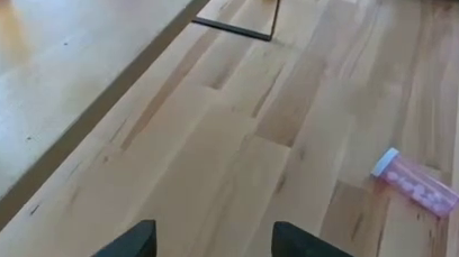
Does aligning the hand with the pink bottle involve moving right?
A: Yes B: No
A: Yes

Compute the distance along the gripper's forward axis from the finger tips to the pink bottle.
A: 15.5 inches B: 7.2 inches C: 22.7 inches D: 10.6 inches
B: 7.2 inches

